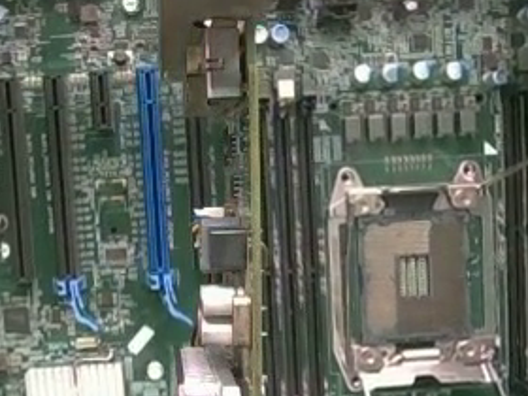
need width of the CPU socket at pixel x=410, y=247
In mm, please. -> 75 mm
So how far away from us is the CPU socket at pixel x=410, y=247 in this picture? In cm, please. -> 33.6 cm
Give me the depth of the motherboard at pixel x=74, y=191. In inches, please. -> 13.1 in
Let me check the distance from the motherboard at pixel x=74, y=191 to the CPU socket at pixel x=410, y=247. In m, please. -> 0.153 m
